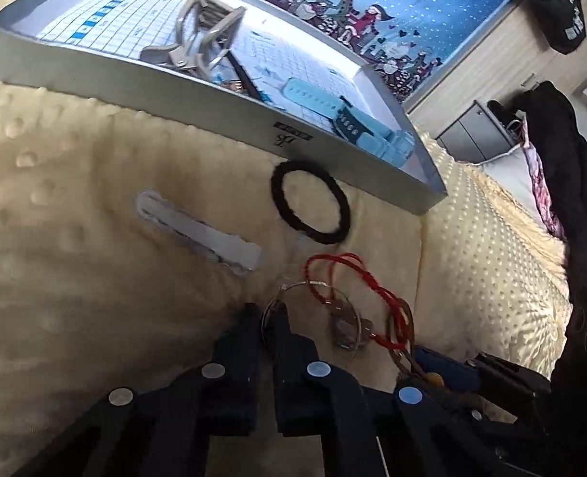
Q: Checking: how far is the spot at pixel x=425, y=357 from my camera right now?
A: 15.8 centimeters
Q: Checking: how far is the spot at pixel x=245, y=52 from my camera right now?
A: 22.7 centimeters
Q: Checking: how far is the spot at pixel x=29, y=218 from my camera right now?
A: 6.8 centimeters
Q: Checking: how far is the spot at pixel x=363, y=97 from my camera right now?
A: 34.7 centimeters
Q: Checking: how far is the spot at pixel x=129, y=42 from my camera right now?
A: 14.7 centimeters
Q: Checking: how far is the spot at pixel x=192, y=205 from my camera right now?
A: 11.7 centimeters
